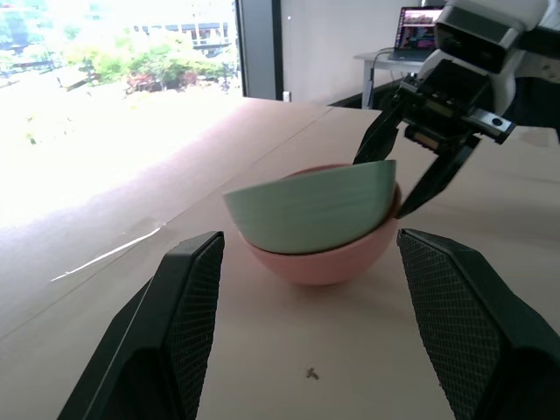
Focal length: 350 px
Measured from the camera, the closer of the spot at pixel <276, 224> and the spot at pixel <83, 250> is the spot at pixel <276, 224>.
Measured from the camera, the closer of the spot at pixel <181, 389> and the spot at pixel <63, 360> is the spot at pixel <181, 389>.
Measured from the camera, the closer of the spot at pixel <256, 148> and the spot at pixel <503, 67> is the spot at pixel <503, 67>.
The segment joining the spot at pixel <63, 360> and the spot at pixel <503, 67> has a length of 0.339 meters.
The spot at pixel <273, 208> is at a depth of 0.214 meters.
